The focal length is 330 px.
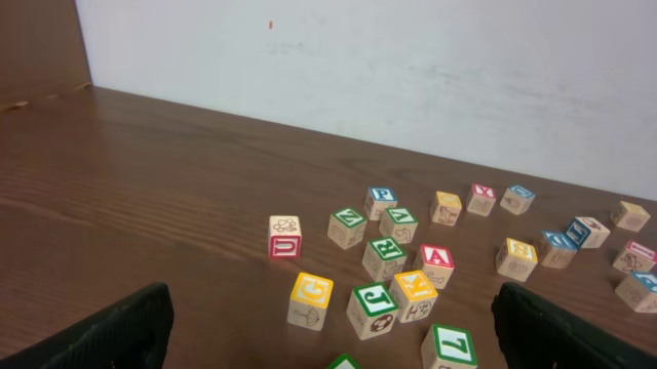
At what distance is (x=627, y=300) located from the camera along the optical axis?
35.5 centimetres

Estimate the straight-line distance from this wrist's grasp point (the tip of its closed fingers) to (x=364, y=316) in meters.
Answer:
0.182

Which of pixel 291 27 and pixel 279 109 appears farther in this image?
pixel 279 109

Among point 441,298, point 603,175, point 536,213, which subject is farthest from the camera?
point 603,175

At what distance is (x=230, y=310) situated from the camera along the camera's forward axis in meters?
0.276

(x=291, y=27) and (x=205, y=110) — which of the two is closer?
(x=291, y=27)

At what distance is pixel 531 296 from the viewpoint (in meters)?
0.083

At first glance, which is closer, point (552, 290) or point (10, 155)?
point (552, 290)

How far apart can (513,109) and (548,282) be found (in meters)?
0.310

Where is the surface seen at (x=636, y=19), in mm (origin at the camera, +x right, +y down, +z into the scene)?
(436, -235, 472)

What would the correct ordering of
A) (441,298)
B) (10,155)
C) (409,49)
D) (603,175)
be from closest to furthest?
(441,298)
(10,155)
(409,49)
(603,175)

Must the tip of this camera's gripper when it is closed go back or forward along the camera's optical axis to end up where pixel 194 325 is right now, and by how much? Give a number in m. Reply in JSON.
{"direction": "forward", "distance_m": 0.164}

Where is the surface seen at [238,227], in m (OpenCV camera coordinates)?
(-0.101, 0.046, 0.364)

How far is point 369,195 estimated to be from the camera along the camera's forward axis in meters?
0.417

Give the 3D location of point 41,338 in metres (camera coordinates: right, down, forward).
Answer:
(-0.204, 0.109, 0.233)

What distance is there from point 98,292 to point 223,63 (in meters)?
0.450

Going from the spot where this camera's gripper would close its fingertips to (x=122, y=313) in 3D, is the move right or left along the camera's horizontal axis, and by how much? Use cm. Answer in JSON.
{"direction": "left", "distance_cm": 4.7}

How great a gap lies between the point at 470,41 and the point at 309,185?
33.9 centimetres

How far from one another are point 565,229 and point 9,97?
857 millimetres

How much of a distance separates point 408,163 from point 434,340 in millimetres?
357

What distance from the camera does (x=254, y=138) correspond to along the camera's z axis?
21.93 inches

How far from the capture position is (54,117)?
0.514 m

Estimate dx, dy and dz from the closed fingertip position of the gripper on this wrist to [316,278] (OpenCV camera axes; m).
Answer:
(-0.011, 0.045, 0.185)

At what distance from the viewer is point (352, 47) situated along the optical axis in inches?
21.65

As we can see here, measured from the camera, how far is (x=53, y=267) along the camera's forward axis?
0.284m

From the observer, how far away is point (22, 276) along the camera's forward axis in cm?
27.2

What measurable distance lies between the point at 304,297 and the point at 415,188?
293mm
